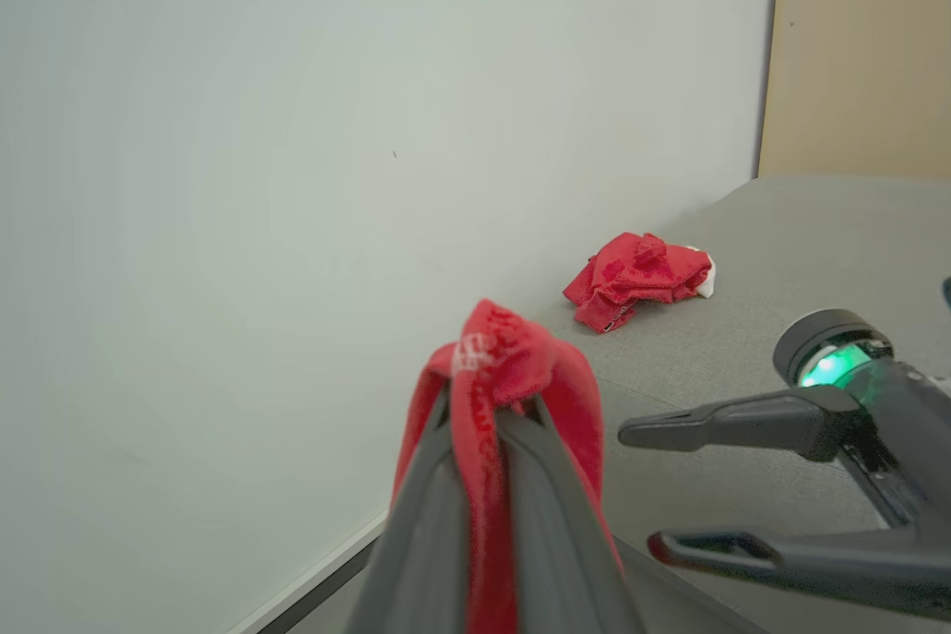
Q1. Estimate the physical length of the red cloth located at (x=643, y=268) from the picture. No need to be exact.
A1. 182 mm

Q2. Can you tell me which is farther away, the red cloth located at (x=643, y=268) or the grey seat located at (x=819, y=243)?
A2. The grey seat

